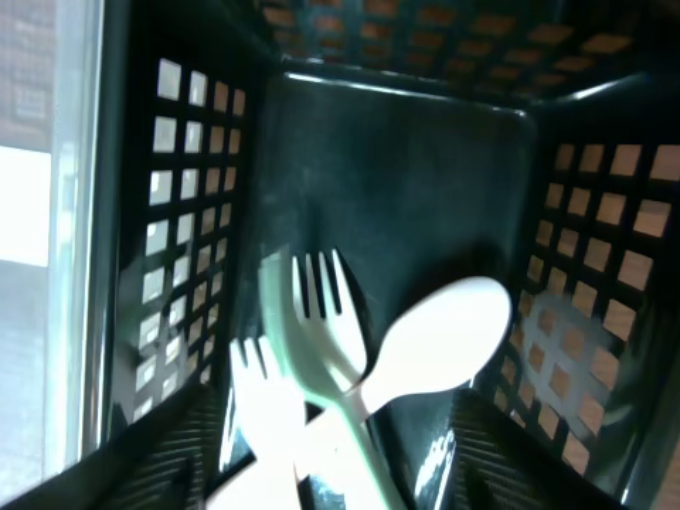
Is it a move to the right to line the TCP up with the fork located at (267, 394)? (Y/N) N
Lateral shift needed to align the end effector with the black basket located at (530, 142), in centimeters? 7.0 cm to the right, more or less.
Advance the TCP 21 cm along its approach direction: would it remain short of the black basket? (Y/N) N
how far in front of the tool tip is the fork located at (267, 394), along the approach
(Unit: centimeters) It's 5.7 cm.
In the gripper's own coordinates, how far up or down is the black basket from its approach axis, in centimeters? Estimate: 3.9 cm up.
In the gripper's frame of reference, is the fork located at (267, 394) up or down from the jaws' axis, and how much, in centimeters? Move 4.3 cm down.
